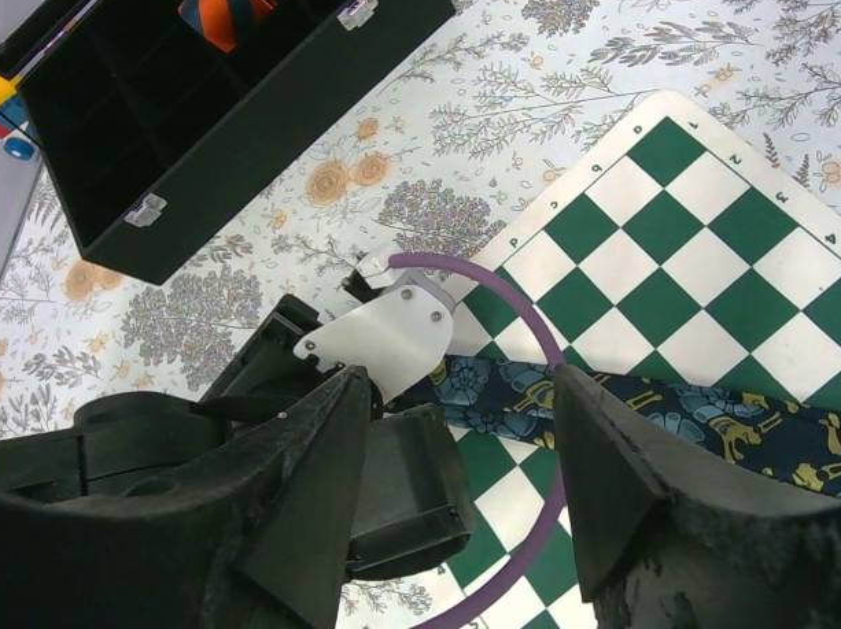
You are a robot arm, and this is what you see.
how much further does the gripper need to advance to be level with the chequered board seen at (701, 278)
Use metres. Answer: about 0.162 metres
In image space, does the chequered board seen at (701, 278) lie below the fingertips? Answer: no
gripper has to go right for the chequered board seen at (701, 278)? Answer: yes
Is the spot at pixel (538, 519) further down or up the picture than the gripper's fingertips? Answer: down
